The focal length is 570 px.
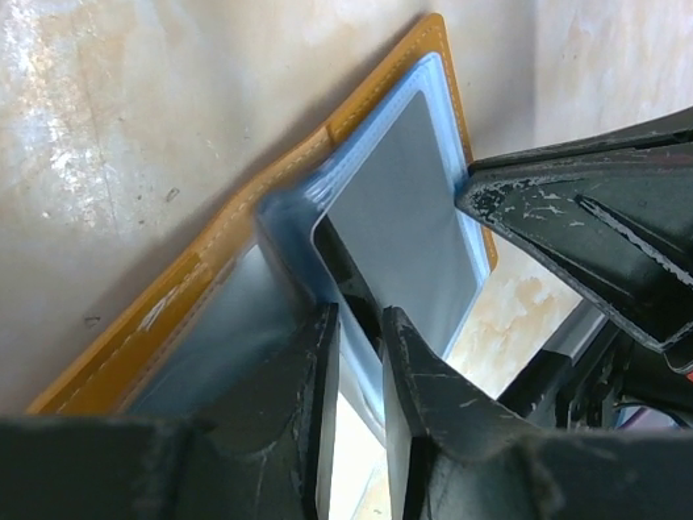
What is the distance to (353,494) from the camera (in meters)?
0.191

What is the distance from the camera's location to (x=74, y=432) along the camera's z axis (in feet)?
0.111

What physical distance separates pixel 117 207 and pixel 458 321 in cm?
13.1

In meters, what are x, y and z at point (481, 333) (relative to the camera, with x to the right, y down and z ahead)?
(0.057, 0.031, 0.237)

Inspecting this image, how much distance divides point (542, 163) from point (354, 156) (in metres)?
0.066

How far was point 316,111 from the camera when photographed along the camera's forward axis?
138mm

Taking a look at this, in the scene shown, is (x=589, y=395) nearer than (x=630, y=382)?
Yes

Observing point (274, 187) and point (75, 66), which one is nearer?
point (75, 66)

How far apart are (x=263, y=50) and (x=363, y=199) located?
0.042m

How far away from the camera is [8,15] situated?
0.282 ft

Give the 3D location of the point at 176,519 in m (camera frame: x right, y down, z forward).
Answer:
(-0.010, 0.015, 0.034)

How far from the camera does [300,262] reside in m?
0.135

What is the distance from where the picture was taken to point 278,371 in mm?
98

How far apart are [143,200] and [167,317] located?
0.96 inches

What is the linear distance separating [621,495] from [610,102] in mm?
306

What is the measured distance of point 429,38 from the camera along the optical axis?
159mm

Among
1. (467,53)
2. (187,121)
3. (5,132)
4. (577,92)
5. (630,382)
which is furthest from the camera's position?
(630,382)

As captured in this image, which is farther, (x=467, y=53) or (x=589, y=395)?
(x=589, y=395)

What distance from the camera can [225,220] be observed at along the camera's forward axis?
0.123 m

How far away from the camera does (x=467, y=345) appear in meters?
0.230

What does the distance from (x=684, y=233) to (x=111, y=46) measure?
160mm

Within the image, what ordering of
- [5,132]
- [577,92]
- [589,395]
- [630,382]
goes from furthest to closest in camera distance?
1. [630,382]
2. [589,395]
3. [577,92]
4. [5,132]

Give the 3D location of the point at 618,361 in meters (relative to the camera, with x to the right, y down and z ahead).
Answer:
(0.180, 0.067, 0.373)
